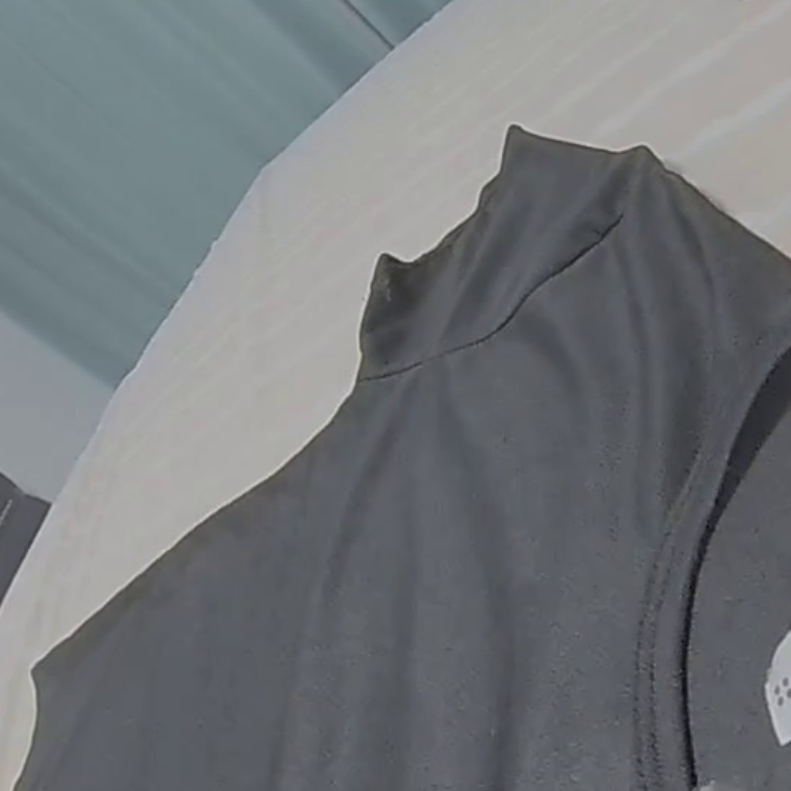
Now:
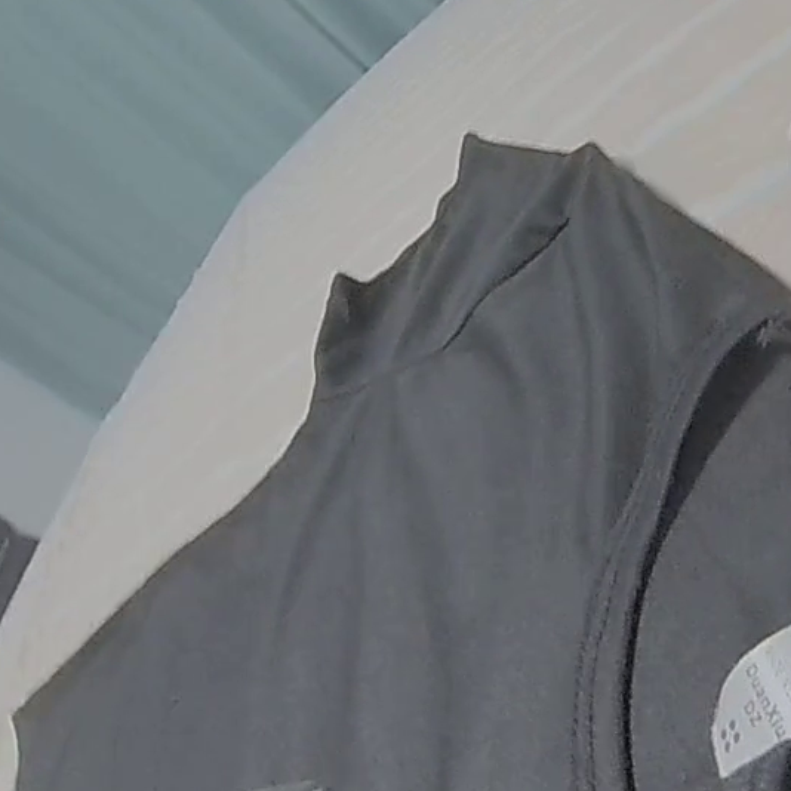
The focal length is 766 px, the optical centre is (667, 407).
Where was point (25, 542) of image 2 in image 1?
[33, 502]
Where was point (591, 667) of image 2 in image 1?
[650, 632]
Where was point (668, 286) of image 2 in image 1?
[723, 290]
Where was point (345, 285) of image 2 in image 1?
[389, 265]
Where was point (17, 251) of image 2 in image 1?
[31, 212]
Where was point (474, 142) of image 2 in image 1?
[519, 135]
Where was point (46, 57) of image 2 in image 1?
[70, 21]
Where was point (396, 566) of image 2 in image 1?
[451, 537]
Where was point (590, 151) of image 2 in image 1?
[641, 155]
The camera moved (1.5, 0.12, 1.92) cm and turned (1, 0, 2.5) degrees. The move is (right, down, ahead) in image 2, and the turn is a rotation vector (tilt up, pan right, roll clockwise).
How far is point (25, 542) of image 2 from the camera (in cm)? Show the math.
Same point in image 1: (33, 502)
Lens distortion: too large to triangulate
Depth by eye ≈ 185.9 cm
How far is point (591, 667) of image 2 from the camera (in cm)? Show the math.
Same point in image 1: (650, 632)
Lens distortion: small
Corrected for the turn = (650, 632) rotated by (-1, 0, -2.5) degrees = (660, 647)
Parallax in x = 660 - 591 = 69 px
Pixels from centre = 660 - 667 = -7 px
Depth = (focal length · move right - pixels from centre · move ahead) / parallax = (766 · 1.5 - (-7) · 1.92) / 69 = (1149 - (-13.44)) / 69 = 1162.44 / 69 = 16.8 cm
